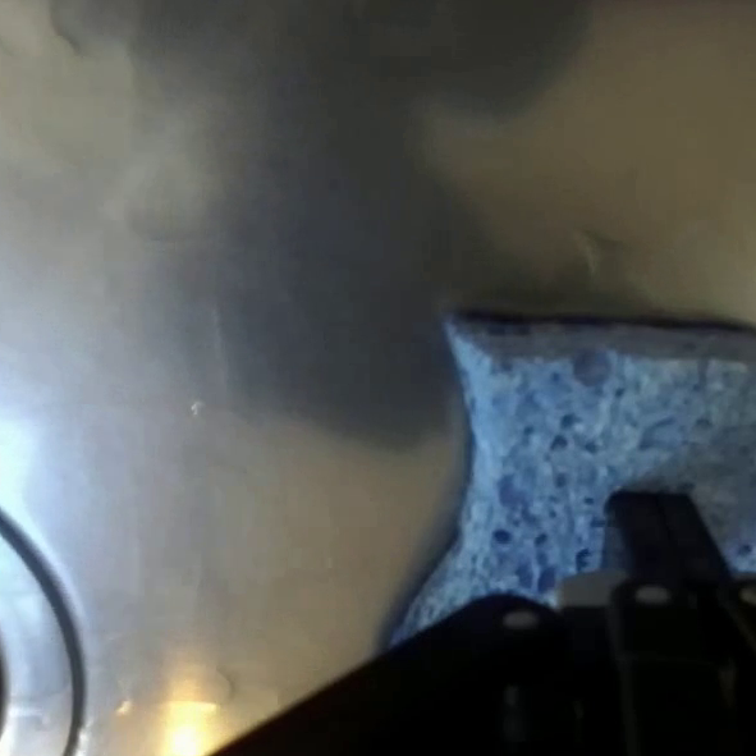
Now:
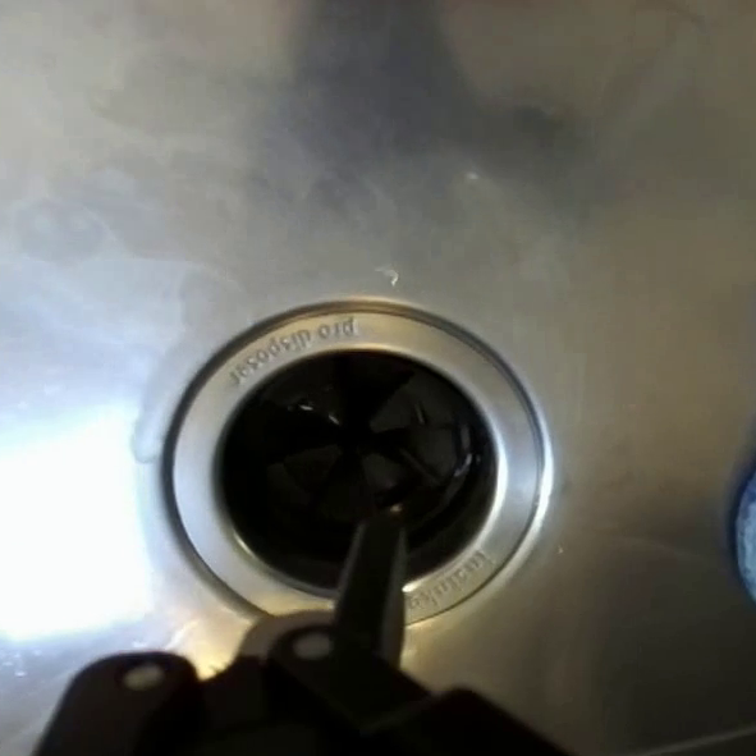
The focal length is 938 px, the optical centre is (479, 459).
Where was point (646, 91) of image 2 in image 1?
[214, 40]
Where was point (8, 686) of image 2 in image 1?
out of view
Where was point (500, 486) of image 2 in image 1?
[9, 704]
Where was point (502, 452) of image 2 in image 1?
[4, 649]
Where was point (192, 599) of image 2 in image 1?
out of view
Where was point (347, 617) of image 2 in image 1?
on the gripper
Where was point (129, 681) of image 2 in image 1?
on the gripper
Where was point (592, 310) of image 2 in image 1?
[148, 422]
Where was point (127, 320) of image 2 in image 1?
out of view
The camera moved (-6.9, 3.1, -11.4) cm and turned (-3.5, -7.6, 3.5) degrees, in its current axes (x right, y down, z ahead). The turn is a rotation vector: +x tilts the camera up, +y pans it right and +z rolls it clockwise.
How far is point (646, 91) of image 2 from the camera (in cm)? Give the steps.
In image 1: (214, 40)
Lens distortion: small
Without the rotation = (214, 40) rotated by (3.5, 7.6, -3.5) degrees = (312, -3)
Shift in x = 312 − 646 = -334 px
Pixels from centre = 312 − 479 = -167 px
Depth = (focal length × move right − pixels from centre × move ahead) / shift = (938 × (-6.9) − (-167) × (-11.4)) / (-334) = (-6472.2 − 1903.8) / (-334) = -8376 / (-334) = 25.1 cm
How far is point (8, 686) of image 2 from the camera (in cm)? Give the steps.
In image 1: out of view, so can't triangulate
Estimated depth ≈ 30.9 cm
